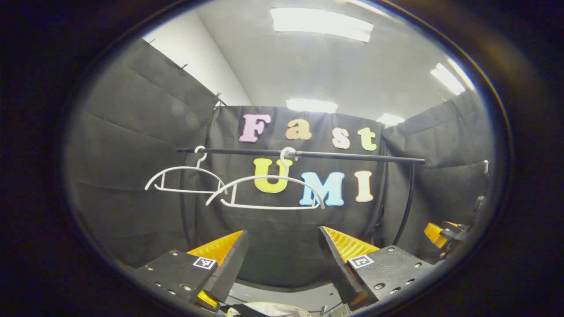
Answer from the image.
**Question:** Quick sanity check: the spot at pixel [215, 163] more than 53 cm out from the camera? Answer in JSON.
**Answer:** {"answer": true}

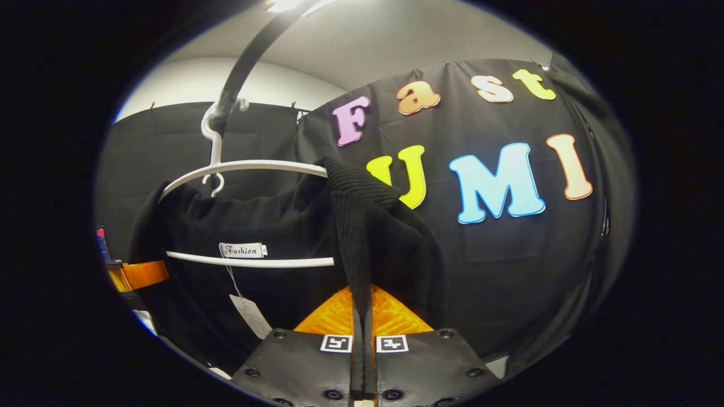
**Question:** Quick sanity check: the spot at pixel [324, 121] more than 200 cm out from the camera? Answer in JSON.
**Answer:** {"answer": false}

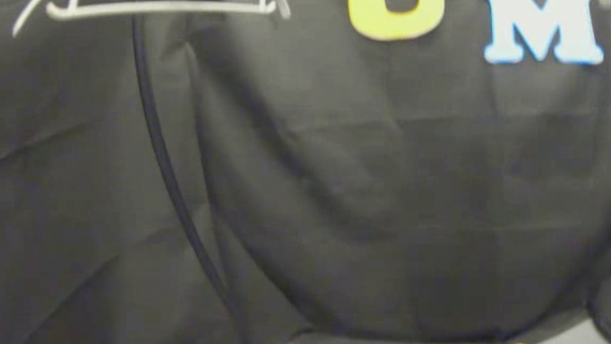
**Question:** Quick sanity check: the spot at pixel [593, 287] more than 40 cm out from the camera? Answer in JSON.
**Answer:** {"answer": true}

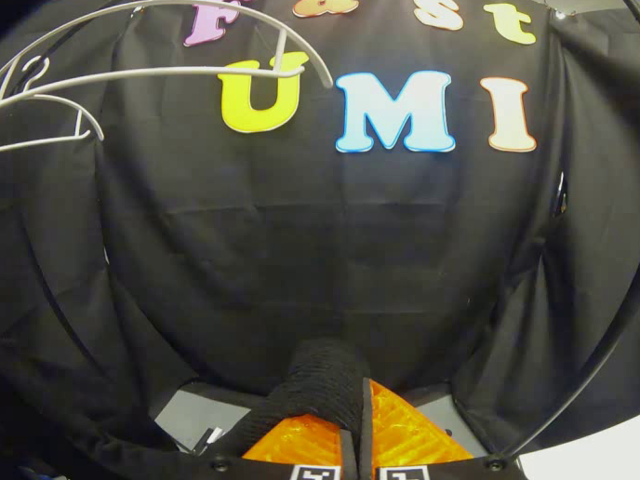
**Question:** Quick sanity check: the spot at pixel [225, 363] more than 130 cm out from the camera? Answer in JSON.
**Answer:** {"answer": false}

